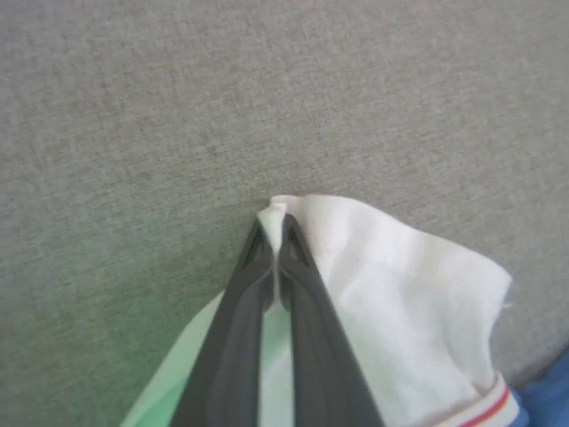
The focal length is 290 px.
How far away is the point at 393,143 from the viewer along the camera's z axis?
0.109 meters

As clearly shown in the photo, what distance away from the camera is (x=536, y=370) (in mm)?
122

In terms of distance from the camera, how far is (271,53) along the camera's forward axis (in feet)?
0.330

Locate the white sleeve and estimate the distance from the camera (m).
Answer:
[408, 308], 0.103 m

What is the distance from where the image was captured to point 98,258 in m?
0.088

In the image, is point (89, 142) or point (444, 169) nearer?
point (89, 142)

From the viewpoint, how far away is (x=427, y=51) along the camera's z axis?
0.113m

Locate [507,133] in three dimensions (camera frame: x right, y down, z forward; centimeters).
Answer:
(8.9, -3.2, 11.9)

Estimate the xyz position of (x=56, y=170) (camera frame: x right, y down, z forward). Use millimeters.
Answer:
(-72, -14, 85)

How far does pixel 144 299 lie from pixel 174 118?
6.0 cm

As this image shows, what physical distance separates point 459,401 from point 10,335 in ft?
0.480

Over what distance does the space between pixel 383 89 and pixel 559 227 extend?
0.094m

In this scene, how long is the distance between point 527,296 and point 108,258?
15.8cm

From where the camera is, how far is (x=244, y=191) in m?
0.098

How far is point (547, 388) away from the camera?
112 mm

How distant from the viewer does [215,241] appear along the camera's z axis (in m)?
0.096

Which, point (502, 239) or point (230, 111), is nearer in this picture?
point (230, 111)

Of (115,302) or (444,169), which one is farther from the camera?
(444,169)
